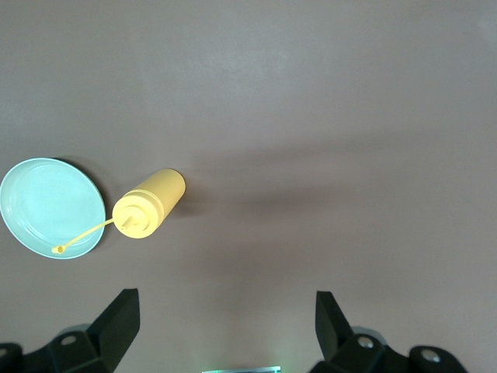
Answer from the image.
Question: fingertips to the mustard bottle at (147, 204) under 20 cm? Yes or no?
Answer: No

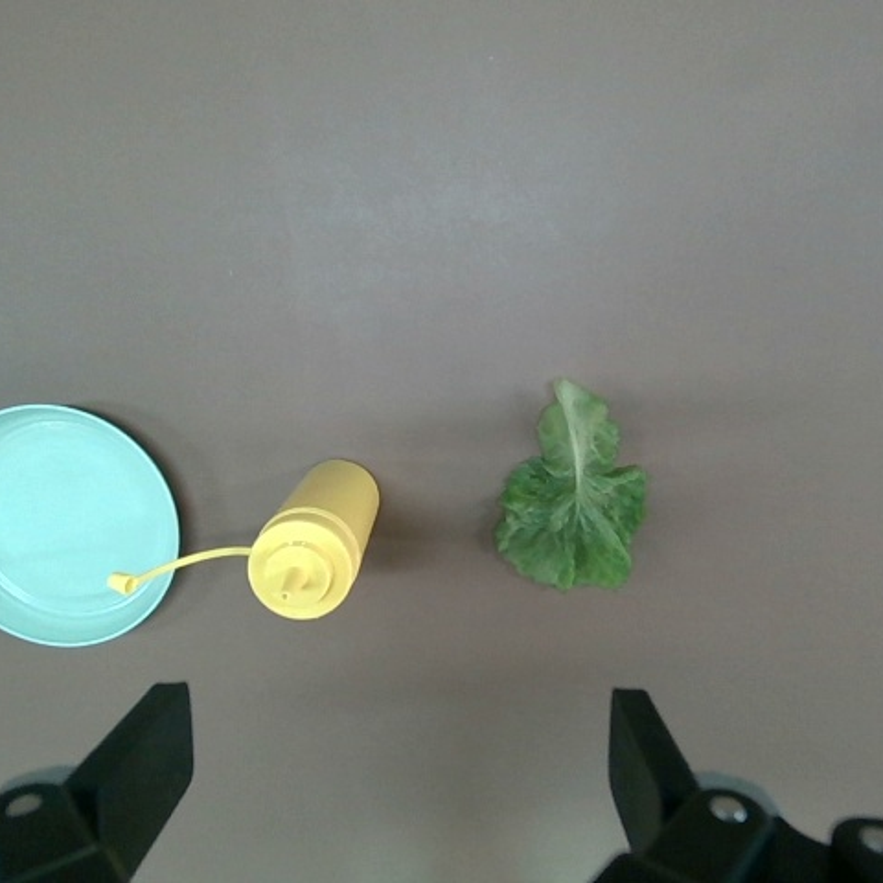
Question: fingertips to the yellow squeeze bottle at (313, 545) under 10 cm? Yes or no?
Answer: No

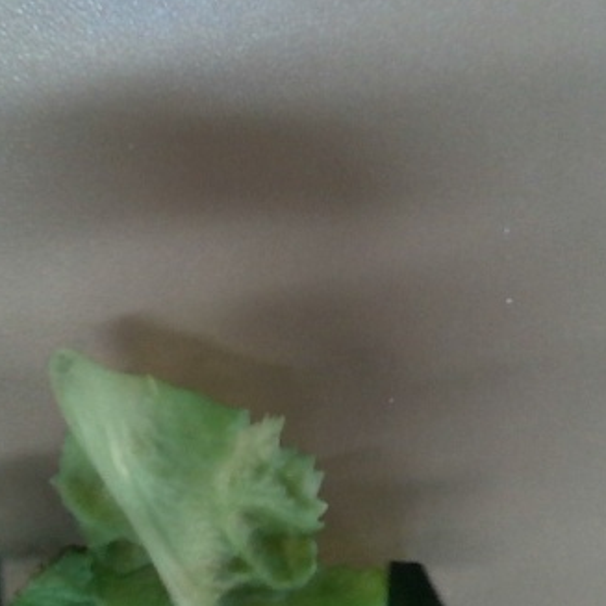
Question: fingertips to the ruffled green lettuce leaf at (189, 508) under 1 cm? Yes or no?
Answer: No

